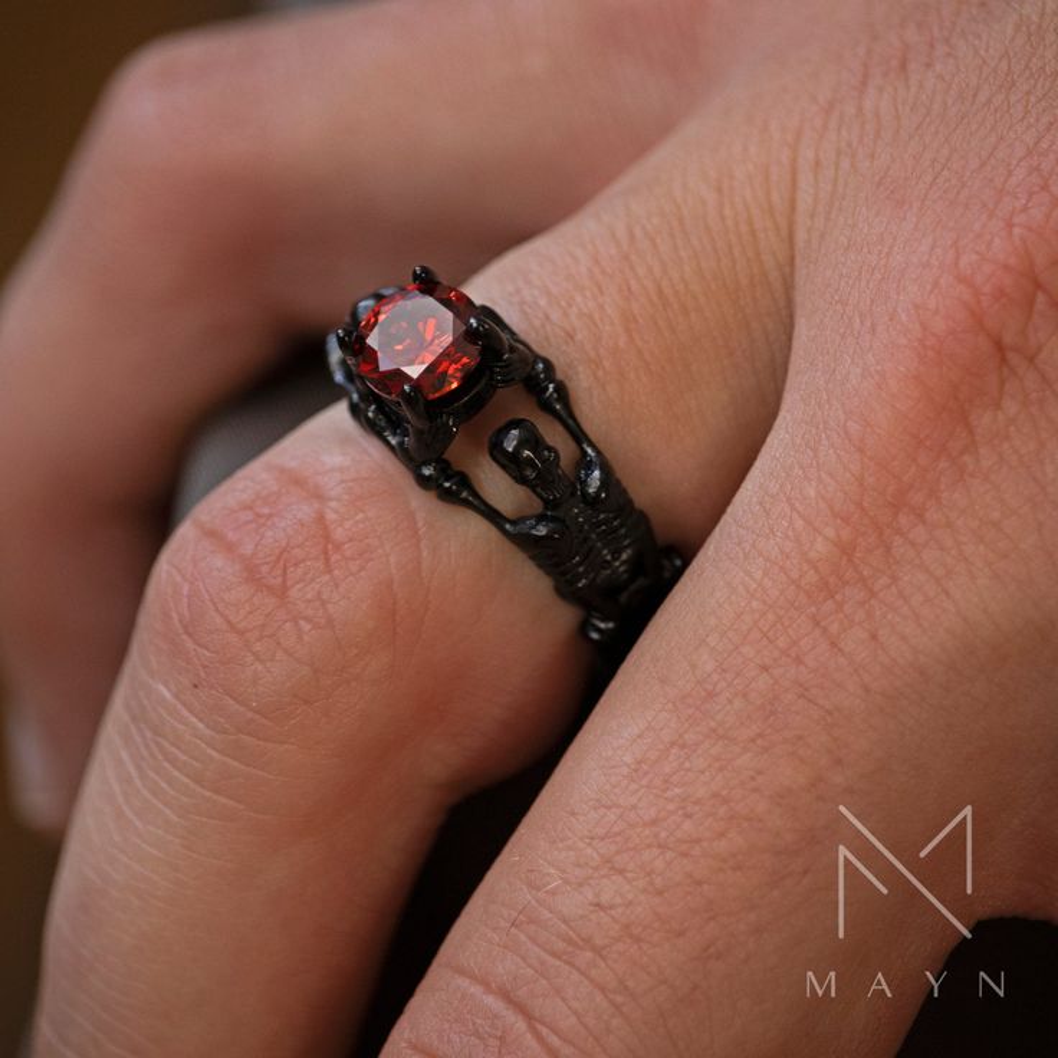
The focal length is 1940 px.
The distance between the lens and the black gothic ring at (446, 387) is 0.100m.
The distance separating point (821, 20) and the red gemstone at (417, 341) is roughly 0.032m.
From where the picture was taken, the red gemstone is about 0.099m away.
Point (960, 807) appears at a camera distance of 0.096m.
